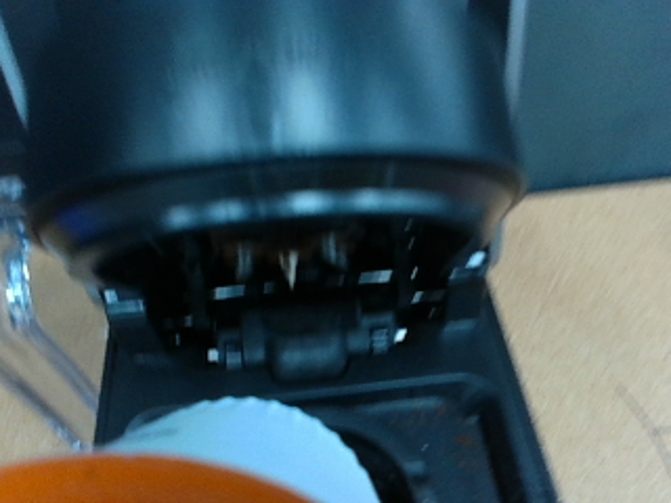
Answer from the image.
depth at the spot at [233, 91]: 9.9 cm
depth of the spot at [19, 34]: 14.2 cm
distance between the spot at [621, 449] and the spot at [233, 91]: 42.8 cm
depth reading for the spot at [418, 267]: 20.2 cm
